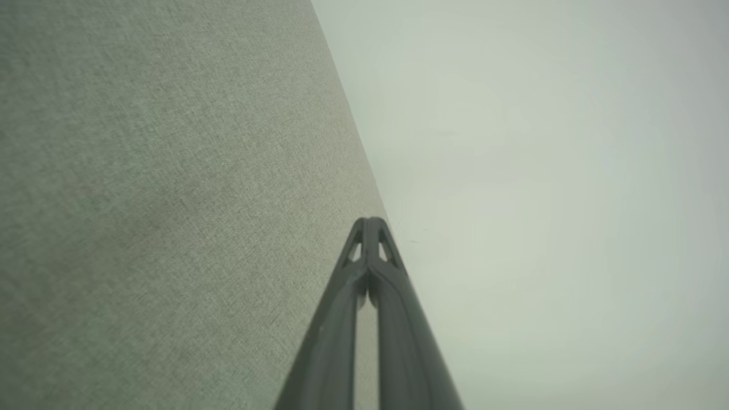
Which of point <479, 127> or point <598, 319> is the shorter distance from the camera?

point <479, 127>

How far does point <637, 281> lie from the point of view of this shot (cm)?

approximately 64.6 centimeters

Would you say point <66, 369> sits under 20 centimeters away from the camera?

yes

Is point <597, 315> farther from the camera than point <649, 262>?

yes

How far does the camera sit from point <534, 42> (cm)?

approximately 47.1 centimeters

In three-dimensional space, how far apart are point <598, 319> and point <637, 281> (cm)?

approximately 15.6 centimeters

How far is point <66, 369> from point <479, 127> (cm)?

approximately 61.7 centimeters

